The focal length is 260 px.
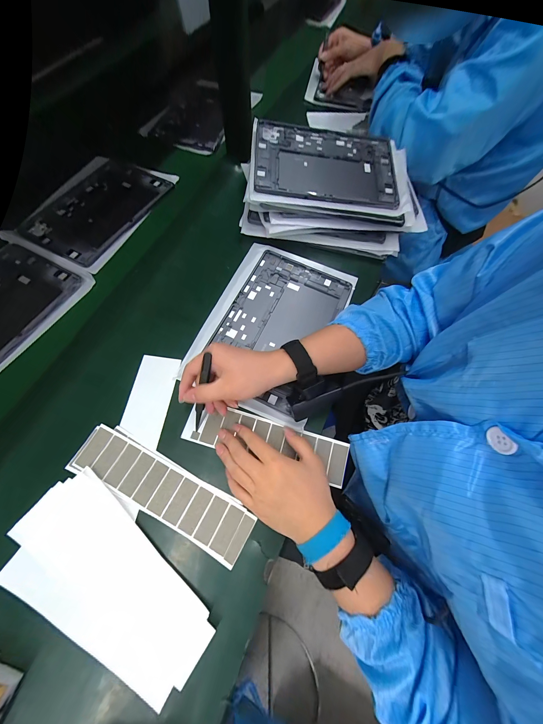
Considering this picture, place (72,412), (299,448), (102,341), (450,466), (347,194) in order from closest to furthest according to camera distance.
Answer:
(450,466), (299,448), (72,412), (102,341), (347,194)

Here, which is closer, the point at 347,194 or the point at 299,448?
the point at 299,448

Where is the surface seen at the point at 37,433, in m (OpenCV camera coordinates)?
(-0.310, 0.094, 0.343)

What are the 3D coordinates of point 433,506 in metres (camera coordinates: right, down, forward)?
(0.126, 0.112, 0.202)

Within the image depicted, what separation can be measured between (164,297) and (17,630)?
1.377 ft

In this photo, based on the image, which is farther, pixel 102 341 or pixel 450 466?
pixel 102 341

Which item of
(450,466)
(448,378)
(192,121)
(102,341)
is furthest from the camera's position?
(192,121)

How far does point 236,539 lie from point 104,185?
690 millimetres

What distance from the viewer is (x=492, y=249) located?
25.4 cm

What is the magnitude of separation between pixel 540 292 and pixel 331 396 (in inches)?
8.27

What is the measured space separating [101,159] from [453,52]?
77.9cm

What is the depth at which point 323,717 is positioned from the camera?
728mm

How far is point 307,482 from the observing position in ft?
0.966

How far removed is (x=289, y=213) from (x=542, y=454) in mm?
447

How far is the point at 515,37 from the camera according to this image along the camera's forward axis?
0.380m

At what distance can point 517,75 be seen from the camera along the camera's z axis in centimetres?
39.8

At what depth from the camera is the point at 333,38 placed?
28.14 inches

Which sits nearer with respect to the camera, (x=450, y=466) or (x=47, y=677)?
(x=450, y=466)

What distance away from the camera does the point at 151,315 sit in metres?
0.413

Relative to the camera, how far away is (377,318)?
32.0cm

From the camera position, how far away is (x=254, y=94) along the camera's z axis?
70.6 cm

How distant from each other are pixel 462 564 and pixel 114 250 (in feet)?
1.982

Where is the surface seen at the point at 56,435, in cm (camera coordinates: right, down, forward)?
(-28.5, 9.7, 34.2)
